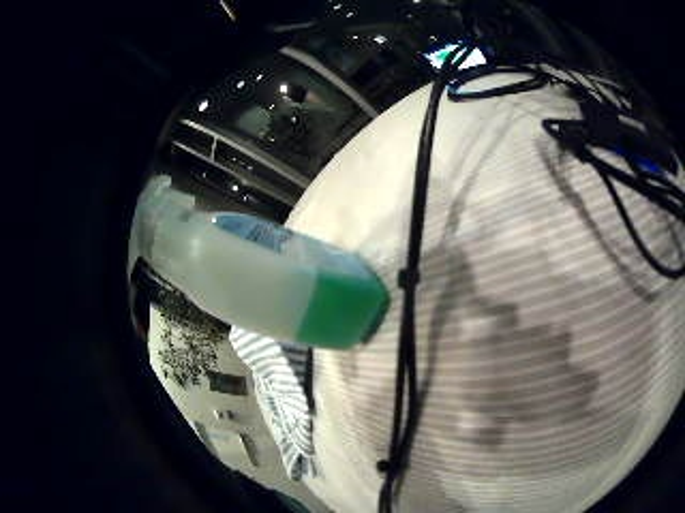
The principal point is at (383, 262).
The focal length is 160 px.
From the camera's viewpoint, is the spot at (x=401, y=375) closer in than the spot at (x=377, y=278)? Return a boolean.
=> True
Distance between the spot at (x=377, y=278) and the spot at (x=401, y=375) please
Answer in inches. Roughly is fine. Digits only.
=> 3
